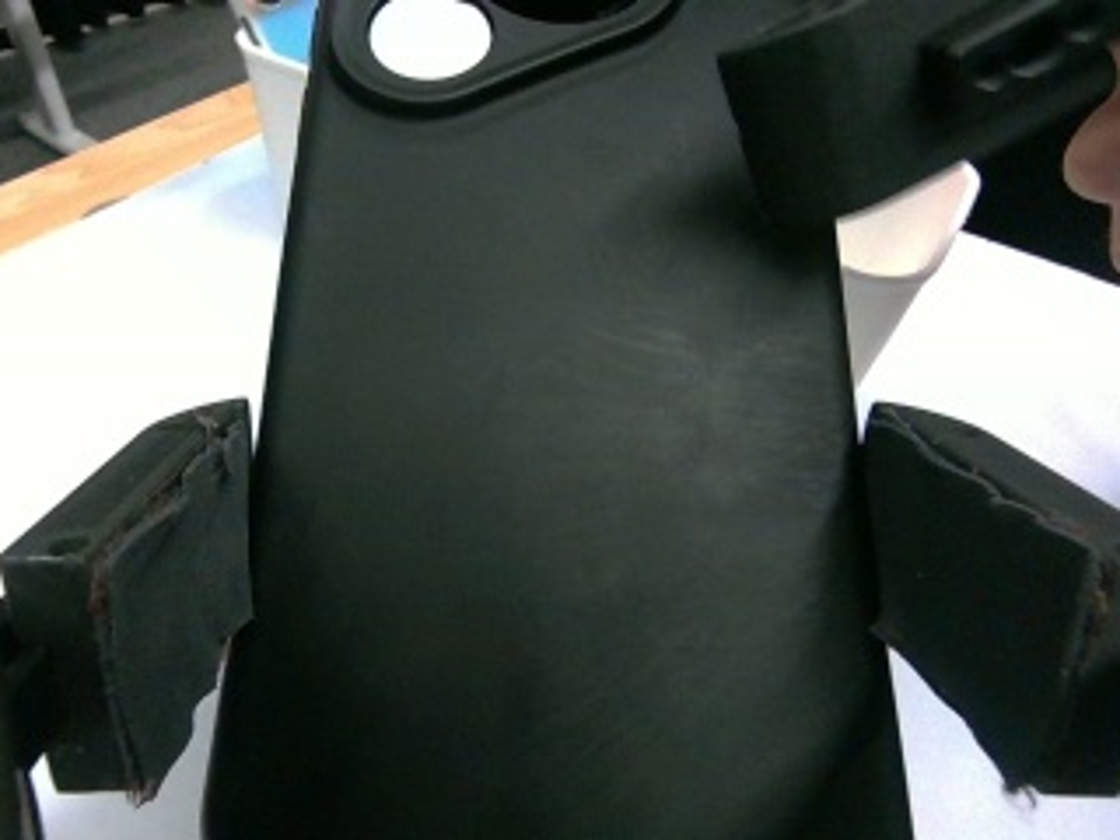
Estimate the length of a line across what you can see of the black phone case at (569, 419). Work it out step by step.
Actual span ≈ 6.9 cm
Edge pixels: (264, 419), (852, 419)
Span in the image = 852 − 264 = 588 px
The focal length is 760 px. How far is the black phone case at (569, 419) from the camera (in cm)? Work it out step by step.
Depth = focal length × actual span ÷ span in the image = 760 × 6.9 ÷ 588 = 8.9 cm
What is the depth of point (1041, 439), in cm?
30.4
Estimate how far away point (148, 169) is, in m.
0.447
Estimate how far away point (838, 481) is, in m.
0.087
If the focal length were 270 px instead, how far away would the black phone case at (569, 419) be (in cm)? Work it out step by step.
Depth = focal length × actual span ÷ span in the image = 270 × 6.9 ÷ 588 = 3.2 cm
